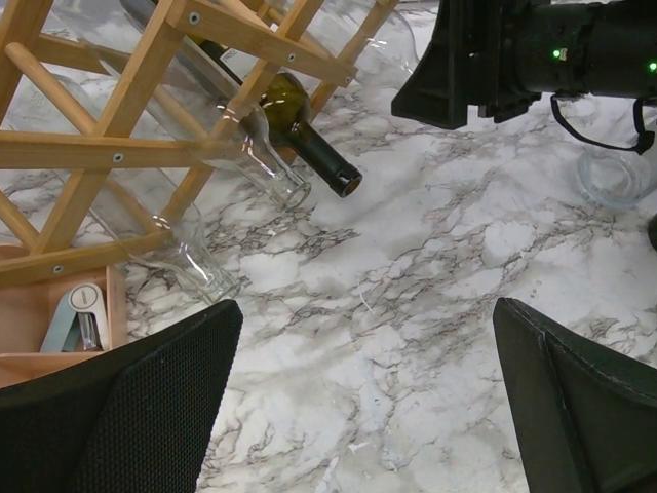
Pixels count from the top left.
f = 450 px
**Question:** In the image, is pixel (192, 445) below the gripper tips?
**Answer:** yes

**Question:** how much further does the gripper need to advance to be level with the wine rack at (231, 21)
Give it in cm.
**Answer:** about 21.0 centimeters

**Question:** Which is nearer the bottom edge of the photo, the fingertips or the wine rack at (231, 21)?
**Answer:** the fingertips

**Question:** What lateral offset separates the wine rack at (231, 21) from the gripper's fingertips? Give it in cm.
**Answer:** left by 9.0 centimeters

